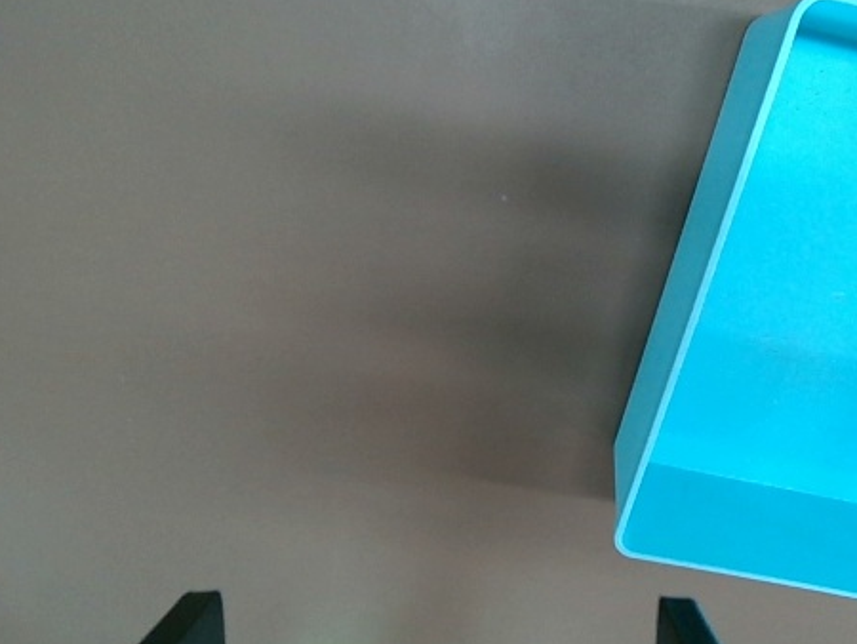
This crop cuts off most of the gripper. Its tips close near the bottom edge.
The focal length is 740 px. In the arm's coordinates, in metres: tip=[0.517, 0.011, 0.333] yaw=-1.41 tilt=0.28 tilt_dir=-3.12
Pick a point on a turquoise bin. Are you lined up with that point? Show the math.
Turquoise bin: at (692, 326)
Spot straight below the gripper: (493, 242)
Error right in the picture ≈ 0.109 m
Error up in the picture ≈ -0.023 m
Picture right, in the arm's axes = (cos(yaw), sin(yaw)) = (cos(-1.41), sin(-1.41)) = (0.160, -0.987)
Picture up, in the arm's axes = (-sin(yaw), cos(yaw)) = (0.987, 0.160)
Move = error right · picture right + error up · picture up = 0.109 · (0.160, -0.987) + (-0.023) · (0.987, 0.160) = (-0.005, -0.111) m
Target = tip + move = (0.517, 0.011) + (-0.005, -0.111) = (0.512, -0.100) m
Length of the move = √((-0.005)² + (-0.111)²) = 0.111 m
Lined up (within 0.02 m)? 0.111 ≥ 0.02, so no
